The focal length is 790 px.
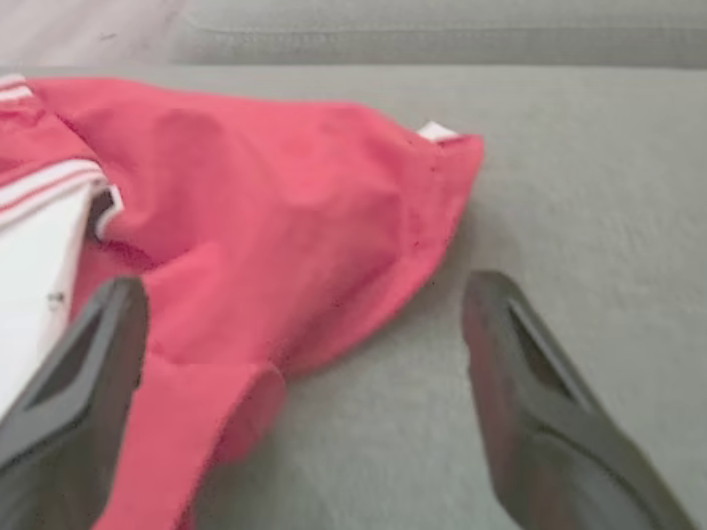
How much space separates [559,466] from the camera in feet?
0.260

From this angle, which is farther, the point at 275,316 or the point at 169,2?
the point at 169,2

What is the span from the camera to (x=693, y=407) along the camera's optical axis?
0.219m

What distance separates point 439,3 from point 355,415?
419 millimetres

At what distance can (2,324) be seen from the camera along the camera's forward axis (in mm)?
212

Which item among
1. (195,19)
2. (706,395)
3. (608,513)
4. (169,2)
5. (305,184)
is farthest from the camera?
(169,2)

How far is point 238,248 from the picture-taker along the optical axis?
23.0 centimetres

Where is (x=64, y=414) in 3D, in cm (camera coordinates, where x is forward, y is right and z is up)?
(8.1, -3.0, -1.6)

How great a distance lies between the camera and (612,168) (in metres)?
0.312

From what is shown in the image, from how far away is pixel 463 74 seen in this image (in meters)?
0.409

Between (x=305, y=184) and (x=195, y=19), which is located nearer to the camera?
(x=305, y=184)

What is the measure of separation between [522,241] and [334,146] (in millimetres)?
72

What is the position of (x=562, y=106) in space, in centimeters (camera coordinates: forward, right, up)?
(36.5, 9.5, 7.3)

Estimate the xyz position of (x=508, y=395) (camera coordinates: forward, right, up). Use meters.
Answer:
(0.088, 0.017, -0.014)

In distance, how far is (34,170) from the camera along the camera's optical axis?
26.1 centimetres

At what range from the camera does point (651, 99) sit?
0.369 metres

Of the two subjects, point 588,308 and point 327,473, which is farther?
point 588,308

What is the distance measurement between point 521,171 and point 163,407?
0.187 metres

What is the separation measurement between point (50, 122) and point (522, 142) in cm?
19.1

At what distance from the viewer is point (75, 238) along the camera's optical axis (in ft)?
0.774

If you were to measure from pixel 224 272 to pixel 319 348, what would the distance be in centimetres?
3.5

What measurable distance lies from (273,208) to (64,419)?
0.155 meters

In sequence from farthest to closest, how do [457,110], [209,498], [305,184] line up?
[457,110]
[305,184]
[209,498]
